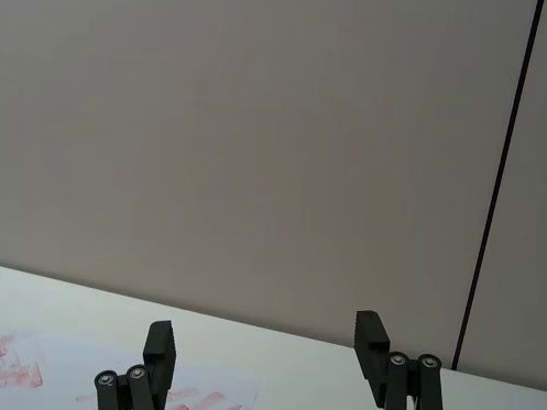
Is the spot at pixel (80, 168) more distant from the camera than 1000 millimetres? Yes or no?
No.
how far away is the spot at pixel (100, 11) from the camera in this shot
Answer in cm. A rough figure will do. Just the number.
48
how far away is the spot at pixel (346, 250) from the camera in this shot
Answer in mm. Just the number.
465
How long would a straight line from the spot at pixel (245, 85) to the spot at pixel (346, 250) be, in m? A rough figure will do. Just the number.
0.20
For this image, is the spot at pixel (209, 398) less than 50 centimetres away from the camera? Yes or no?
Yes.
